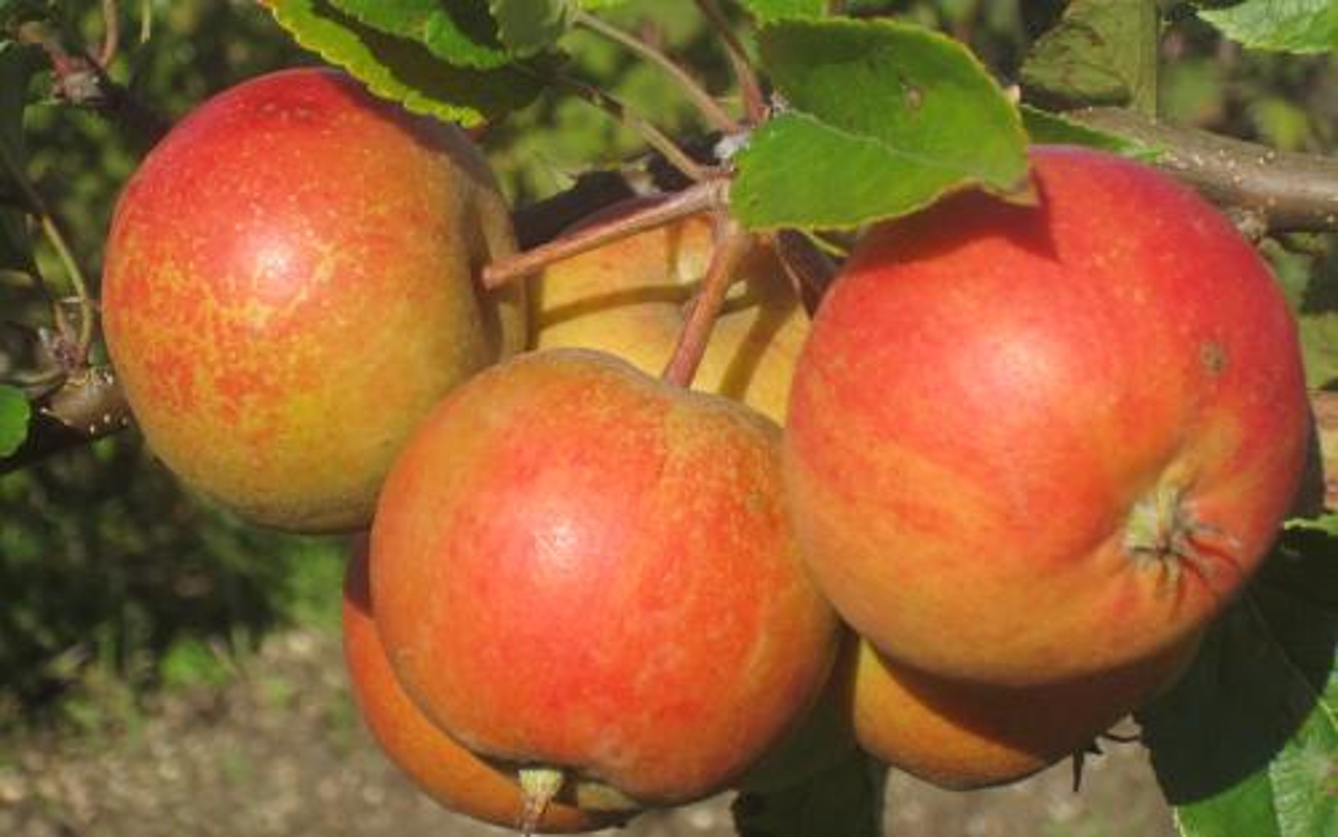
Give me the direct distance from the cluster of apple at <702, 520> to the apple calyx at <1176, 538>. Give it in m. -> Around 0.063 m
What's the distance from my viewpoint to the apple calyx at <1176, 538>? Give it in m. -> Around 0.407 m
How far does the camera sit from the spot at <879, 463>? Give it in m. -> Around 0.406 m
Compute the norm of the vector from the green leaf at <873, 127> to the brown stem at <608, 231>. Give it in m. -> Around 0.057 m
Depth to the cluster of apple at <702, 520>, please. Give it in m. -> Around 0.424 m
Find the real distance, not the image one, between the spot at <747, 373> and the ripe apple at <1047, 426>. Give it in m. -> Around 0.084 m
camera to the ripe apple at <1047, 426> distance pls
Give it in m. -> Around 0.396 m
